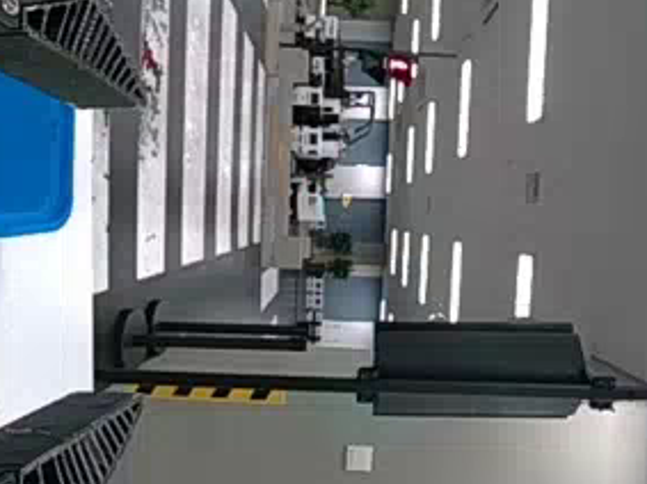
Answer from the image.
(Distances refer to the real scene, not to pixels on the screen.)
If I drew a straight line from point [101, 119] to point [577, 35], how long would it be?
319 cm.

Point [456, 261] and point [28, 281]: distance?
632 cm.

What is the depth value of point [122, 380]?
164 cm.

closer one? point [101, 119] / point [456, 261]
Point [101, 119].

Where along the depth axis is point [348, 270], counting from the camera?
1044 cm.

